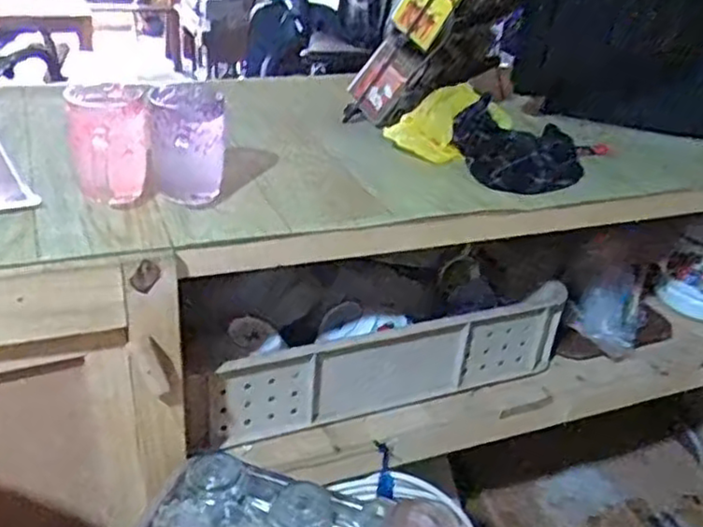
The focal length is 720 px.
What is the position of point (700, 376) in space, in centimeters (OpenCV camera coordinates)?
(58.0, 18.7, 118.9)

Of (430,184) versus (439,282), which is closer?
(430,184)

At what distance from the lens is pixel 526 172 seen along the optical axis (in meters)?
0.906

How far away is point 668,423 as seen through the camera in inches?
60.63

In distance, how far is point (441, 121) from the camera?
38.22 inches

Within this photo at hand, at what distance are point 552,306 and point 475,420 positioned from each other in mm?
201

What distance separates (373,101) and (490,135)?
0.180 metres

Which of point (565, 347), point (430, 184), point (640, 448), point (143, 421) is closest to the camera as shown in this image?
point (143, 421)

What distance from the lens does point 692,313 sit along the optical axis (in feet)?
4.202

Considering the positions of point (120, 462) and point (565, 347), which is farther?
point (565, 347)

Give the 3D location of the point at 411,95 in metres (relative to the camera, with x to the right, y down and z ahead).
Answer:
(0.084, -0.234, 0.999)

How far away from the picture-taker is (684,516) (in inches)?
58.51

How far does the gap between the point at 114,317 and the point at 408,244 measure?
0.322 meters

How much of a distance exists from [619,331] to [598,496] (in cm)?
50.8

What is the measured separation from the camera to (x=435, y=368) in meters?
1.015

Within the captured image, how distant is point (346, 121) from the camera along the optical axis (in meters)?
1.060

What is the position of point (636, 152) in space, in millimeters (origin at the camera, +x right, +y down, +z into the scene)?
(414, -161, 1040)

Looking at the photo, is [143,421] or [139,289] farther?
[143,421]

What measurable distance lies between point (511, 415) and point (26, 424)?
643mm

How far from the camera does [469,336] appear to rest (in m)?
1.013

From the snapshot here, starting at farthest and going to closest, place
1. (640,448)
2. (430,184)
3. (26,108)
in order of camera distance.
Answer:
(640,448) > (26,108) > (430,184)

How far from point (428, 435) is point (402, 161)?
38.1cm

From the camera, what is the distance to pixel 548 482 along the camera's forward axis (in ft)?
4.947
